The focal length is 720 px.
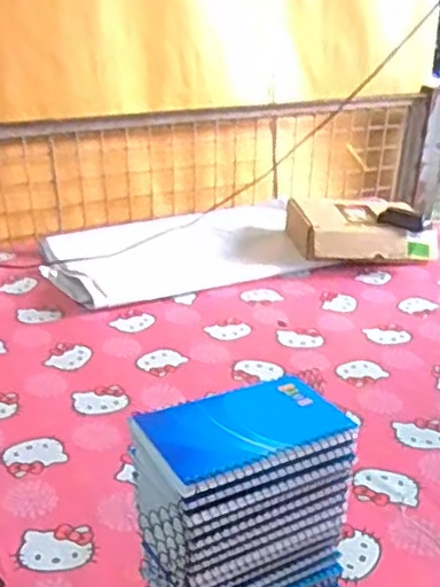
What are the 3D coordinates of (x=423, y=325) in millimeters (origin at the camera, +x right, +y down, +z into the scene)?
(362, 59, 1293)

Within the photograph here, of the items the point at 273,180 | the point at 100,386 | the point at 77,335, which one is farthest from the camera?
the point at 273,180

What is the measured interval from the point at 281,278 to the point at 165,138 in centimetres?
47.3

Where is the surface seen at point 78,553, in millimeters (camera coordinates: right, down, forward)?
(-154, 280, 752)

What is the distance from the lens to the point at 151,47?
170.3 cm

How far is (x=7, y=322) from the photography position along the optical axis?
1.261 m

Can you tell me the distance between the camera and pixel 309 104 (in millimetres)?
1897

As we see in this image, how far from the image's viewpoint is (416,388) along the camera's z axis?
3.584 feet

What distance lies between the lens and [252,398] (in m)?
0.508

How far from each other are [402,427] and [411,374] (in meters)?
0.166

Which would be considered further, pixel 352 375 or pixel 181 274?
pixel 181 274

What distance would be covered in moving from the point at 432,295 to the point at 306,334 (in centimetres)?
31.2

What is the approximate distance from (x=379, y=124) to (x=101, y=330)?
109.4cm

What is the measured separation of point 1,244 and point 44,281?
261 millimetres

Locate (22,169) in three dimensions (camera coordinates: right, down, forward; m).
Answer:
(-0.415, -0.250, 1.616)

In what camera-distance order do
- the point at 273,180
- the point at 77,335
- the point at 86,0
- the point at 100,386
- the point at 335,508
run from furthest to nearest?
1. the point at 273,180
2. the point at 86,0
3. the point at 77,335
4. the point at 100,386
5. the point at 335,508

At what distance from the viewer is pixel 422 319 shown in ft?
4.313

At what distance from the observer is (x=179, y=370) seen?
113.9 centimetres

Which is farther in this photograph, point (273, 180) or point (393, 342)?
point (273, 180)

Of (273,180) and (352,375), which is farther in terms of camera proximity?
(273,180)

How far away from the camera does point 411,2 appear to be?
7.036ft

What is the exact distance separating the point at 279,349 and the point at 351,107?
0.937 metres

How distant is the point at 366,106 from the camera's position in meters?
1.980
